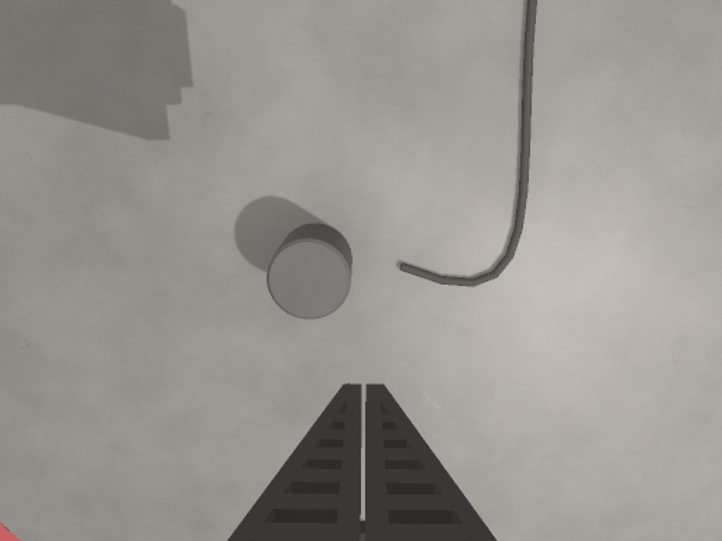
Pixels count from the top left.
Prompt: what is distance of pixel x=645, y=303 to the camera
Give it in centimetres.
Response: ~26.4 cm

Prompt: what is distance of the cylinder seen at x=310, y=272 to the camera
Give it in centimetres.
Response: ~21.9 cm

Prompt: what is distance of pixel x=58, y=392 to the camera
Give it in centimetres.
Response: ~27.7 cm

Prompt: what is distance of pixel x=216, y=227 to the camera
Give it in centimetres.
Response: ~25.3 cm

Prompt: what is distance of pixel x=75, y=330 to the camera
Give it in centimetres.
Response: ~26.8 cm

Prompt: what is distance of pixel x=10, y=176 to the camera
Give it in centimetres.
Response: ~24.6 cm

